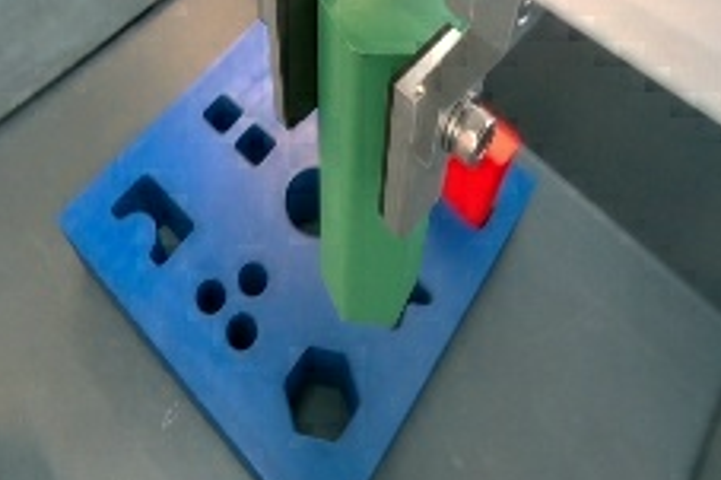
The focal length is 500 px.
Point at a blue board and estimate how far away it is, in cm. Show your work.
Position in the image: (204, 233)
Edges: (97, 179), (429, 367)
Span in the image = √((429 - 97)² + (367 - 179)²) = 382 px
Physical span ≈ 23.3 cm
Distance = focal length · physical span / span in the image = 500 · 23.3 / 382 = 30.5 cm
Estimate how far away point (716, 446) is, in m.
0.314
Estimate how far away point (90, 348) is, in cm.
33.6
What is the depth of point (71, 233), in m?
0.313
